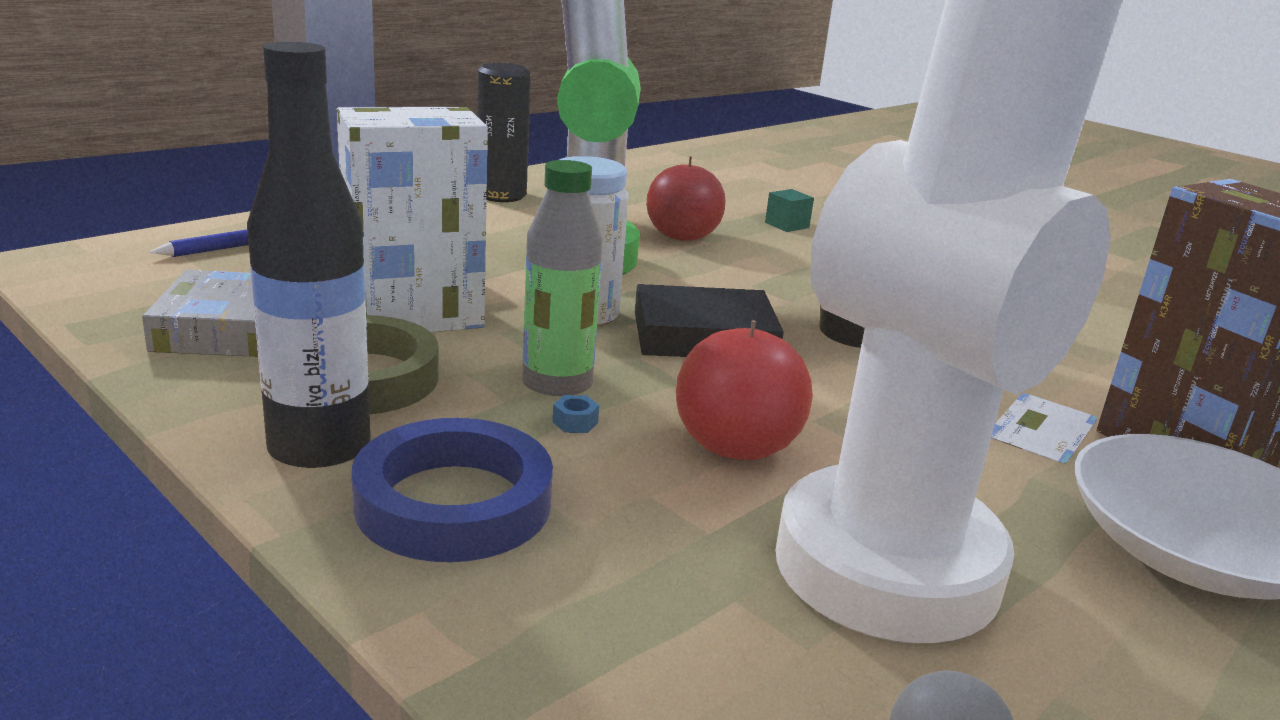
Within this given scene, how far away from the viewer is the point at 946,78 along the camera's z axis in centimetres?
42.9

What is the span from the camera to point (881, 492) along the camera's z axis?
0.493m

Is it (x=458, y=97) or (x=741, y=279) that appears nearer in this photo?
(x=741, y=279)

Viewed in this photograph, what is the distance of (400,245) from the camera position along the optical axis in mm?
733

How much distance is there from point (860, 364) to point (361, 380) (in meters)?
0.285

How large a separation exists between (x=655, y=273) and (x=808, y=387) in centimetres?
33.1

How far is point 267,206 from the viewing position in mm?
535

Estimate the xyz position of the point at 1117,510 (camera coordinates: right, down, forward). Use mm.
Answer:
(283, 89, 611)

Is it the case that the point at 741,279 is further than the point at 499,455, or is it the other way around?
the point at 741,279

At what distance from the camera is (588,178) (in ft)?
2.133

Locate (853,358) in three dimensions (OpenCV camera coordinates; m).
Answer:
(0.164, -0.001, 0.792)

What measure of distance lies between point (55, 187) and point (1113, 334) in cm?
340.0

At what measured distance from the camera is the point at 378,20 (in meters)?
4.167

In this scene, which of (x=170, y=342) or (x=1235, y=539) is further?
(x=170, y=342)

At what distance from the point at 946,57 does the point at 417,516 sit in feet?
1.076

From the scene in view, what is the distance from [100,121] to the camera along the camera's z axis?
3641mm

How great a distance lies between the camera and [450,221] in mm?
740
